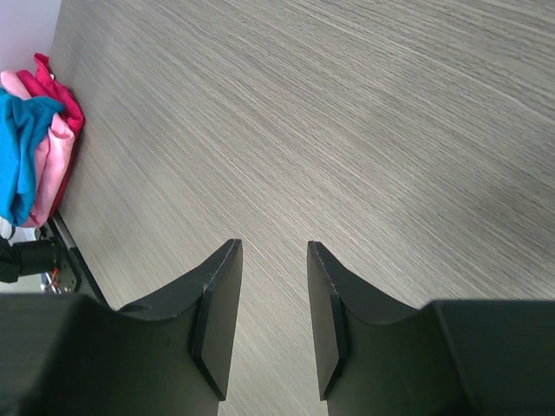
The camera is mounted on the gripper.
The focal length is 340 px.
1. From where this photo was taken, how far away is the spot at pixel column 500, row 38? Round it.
8 inches
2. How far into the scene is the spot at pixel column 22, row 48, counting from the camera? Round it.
25 inches
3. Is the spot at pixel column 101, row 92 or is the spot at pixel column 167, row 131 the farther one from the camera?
the spot at pixel column 101, row 92
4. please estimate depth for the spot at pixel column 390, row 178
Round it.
10 inches
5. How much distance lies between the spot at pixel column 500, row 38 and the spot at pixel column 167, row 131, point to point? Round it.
14 inches
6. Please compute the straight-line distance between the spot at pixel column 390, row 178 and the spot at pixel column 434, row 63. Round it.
3 inches
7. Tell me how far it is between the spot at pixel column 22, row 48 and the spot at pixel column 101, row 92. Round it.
11 inches
